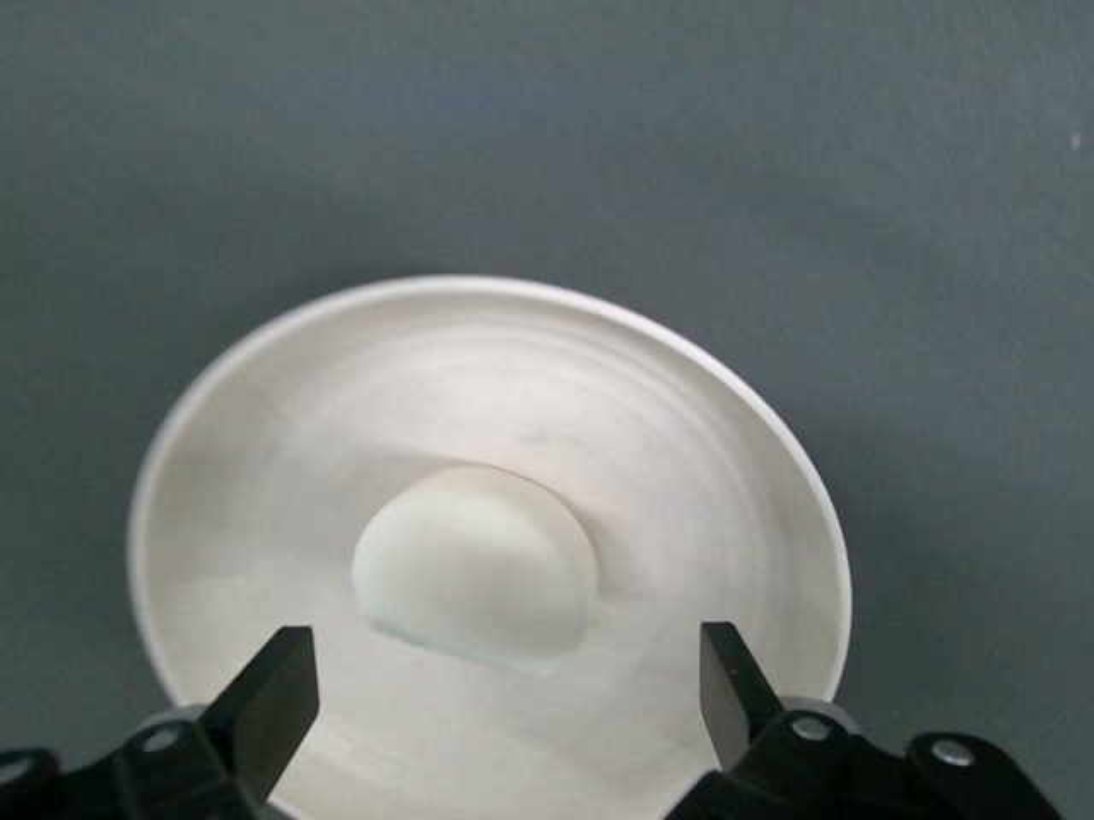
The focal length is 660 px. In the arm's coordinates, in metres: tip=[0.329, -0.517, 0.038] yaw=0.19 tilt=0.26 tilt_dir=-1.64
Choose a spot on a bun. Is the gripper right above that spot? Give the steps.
Bun: pixel (476, 569)
Where the gripper would land: (522, 604)
Error right in the picture ≈ -0.012 m
Error up in the picture ≈ 0.011 m
Picture right, in the arm's axes = (cos(yaw), sin(yaw)) = (cos(0.19), sin(0.19)) = (0.982, 0.189)
Picture up, in the arm's axes = (-sin(yaw), cos(yaw)) = (-0.189, 0.982)
Move = error right · picture right + error up · picture up = -0.012 · (0.982, 0.189) + 0.011 · (-0.189, 0.982) = (-0.014, 0.009) m
Target = tip + move = (0.329, -0.517) + (-0.014, 0.009) = (0.315, -0.508) m
Length of the move = √((-0.014)² + 0.009²) = 0.017 m
Lined up (within 0.02 m)? 0.017 < 0.02, so yes
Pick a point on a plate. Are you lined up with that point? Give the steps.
Plate: pixel (718, 445)
Where the gripper would land: (522, 604)
Error right in the picture ≈ 0.055 m
Error up in the picture ≈ 0.046 m
Picture right, in the arm's axes = (cos(yaw), sin(yaw)) = (cos(0.19), sin(0.19)) = (0.982, 0.189)
Picture up, in the arm's axes = (-sin(yaw), cos(yaw)) = (-0.189, 0.982)
Move = error right · picture right + error up · picture up = 0.055 · (0.982, 0.189) + 0.046 · (-0.189, 0.982) = (0.045, 0.056) m
Target = tip + move = (0.329, -0.517) + (0.045, 0.056) = (0.374, -0.461) m
Length of the move = √(0.045² + 0.056²) = 0.072 m
Lined up (within 0.02 m)? 0.072 ≥ 0.02, so no
